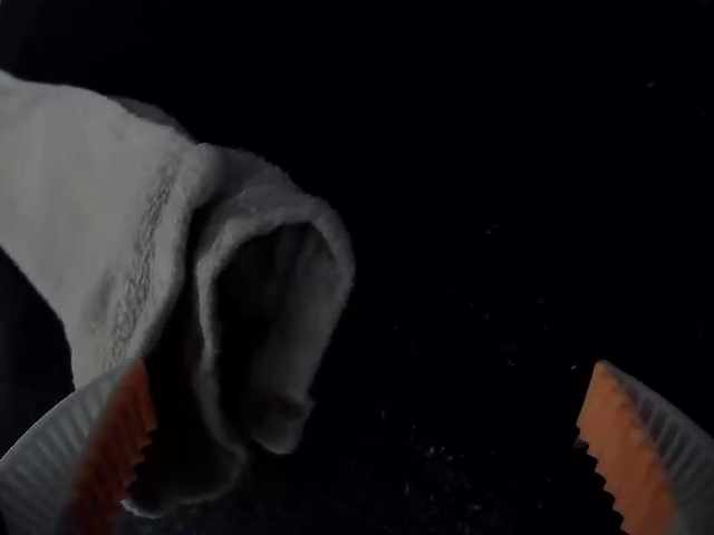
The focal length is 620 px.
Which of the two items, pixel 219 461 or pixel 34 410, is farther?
pixel 34 410

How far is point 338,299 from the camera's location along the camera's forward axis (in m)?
0.140

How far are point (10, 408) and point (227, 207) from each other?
30.8 centimetres

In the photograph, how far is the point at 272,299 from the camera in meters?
0.147

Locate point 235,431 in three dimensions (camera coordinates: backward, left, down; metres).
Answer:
(-0.147, 0.032, 0.038)

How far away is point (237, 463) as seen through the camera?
0.487 ft

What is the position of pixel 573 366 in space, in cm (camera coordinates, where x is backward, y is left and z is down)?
(-12.0, -4.3, 1.8)

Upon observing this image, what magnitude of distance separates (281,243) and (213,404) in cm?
4.1

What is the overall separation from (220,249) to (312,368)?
0.134 ft

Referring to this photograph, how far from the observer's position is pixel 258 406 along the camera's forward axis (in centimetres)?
14.9

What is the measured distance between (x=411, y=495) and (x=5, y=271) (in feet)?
1.136

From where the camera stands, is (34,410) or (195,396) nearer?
(195,396)

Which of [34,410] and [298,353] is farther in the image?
[34,410]

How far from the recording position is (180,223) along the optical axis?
124 millimetres

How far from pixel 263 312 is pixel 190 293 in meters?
0.024

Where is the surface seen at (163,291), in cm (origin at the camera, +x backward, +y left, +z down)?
(-12.7, 4.4, 0.3)

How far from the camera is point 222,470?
0.148 metres

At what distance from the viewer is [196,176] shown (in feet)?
0.403

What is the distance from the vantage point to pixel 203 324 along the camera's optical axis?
126mm

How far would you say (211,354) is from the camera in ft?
0.424
